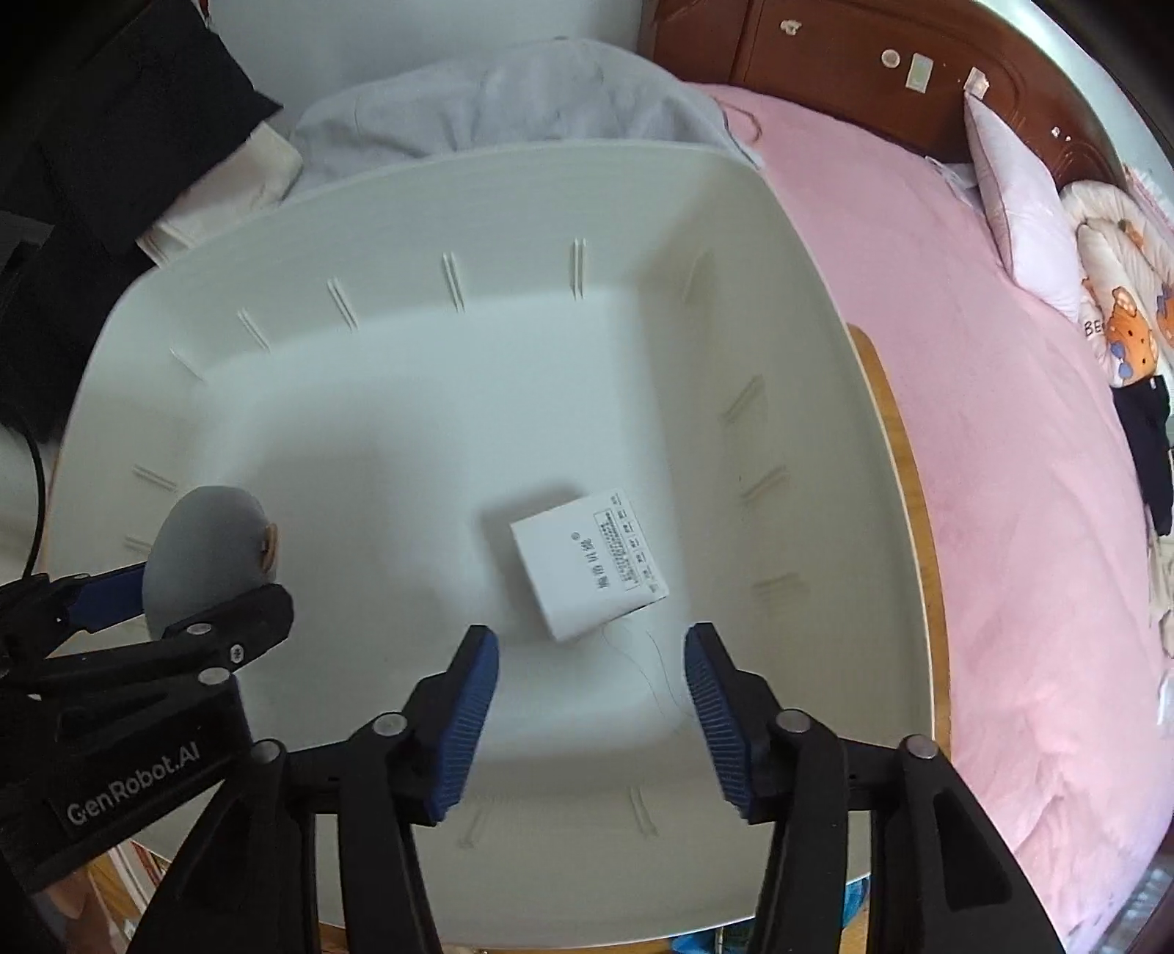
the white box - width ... 40 millimeters
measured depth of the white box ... 144 millimeters
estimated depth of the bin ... 161 millimeters
